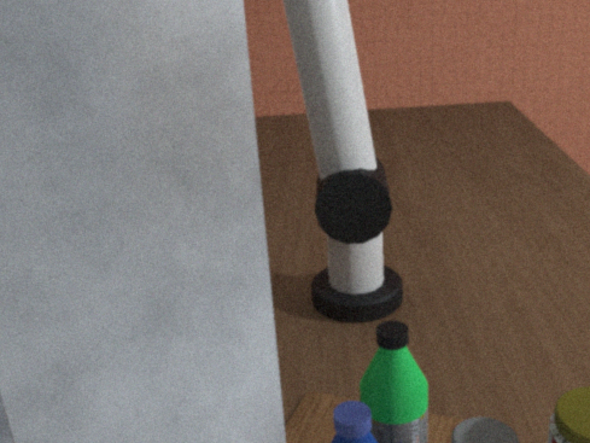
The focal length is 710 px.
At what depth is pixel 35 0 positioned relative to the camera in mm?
328

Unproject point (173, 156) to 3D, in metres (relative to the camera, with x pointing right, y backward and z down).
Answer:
(-0.067, -0.390, -0.036)

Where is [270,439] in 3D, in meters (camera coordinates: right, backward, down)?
(-0.017, -0.496, 0.152)

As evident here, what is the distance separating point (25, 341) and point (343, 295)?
0.722m

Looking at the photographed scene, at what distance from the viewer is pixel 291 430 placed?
0.841m

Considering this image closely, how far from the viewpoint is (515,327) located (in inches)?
39.76

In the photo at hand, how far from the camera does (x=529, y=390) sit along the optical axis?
0.879 meters

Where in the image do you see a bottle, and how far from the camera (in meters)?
[399,418], 0.651 meters

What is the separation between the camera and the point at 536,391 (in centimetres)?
87.6

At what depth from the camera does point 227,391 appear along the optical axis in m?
0.461

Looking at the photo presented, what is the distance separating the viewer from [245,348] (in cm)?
45.9

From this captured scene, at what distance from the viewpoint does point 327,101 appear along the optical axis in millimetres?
949
